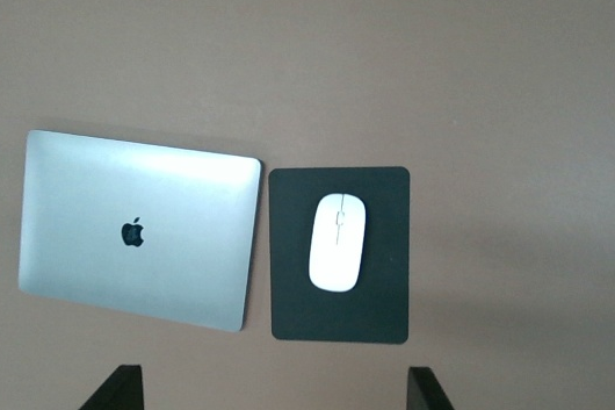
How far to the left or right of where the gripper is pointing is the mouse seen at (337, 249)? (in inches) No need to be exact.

Right: 2 inches.

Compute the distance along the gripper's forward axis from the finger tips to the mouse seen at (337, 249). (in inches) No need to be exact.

14 inches.

